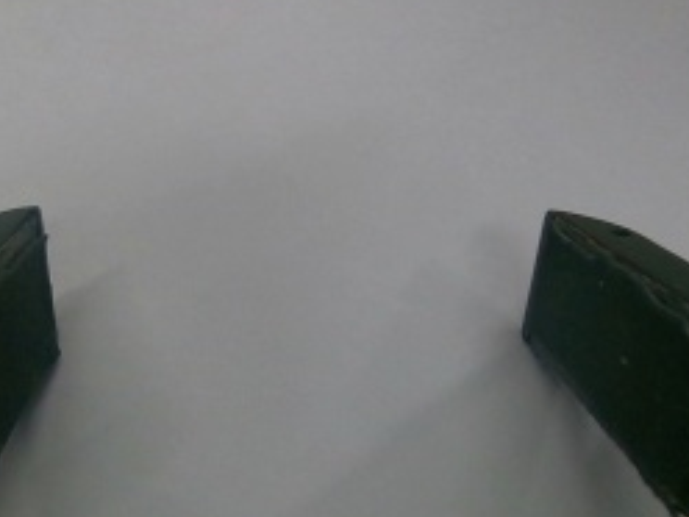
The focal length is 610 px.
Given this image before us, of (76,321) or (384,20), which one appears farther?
(384,20)

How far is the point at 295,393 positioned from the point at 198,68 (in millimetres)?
82

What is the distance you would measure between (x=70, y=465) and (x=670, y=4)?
0.187 meters

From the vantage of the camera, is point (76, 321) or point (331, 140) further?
point (331, 140)

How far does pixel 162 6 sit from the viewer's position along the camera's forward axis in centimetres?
14.9

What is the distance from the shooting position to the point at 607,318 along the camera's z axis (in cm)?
8.0

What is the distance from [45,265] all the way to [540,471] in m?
0.080

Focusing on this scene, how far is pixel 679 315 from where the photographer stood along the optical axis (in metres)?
0.070

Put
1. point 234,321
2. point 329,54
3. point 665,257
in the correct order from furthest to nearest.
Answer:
point 329,54 > point 234,321 > point 665,257

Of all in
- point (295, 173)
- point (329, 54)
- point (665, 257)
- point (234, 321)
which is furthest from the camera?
point (329, 54)

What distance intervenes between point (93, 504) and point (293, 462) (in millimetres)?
30

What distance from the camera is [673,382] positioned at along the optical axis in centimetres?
7.0

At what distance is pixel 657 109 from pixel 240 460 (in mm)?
124

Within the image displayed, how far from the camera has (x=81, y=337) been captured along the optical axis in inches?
3.81

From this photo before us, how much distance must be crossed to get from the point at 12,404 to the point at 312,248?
0.059 m

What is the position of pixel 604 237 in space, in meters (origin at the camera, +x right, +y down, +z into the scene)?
(0.033, -0.003, 0.084)

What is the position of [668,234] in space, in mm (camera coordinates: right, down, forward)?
(63, -5, 129)

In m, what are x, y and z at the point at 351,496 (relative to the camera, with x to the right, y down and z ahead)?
(0.001, 0.035, 0.090)

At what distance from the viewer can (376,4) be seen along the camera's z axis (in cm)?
16.0

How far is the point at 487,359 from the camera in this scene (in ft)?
0.350

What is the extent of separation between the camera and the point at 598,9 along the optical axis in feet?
0.562

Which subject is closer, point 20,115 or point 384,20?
point 20,115

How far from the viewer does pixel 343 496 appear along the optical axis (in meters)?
0.090
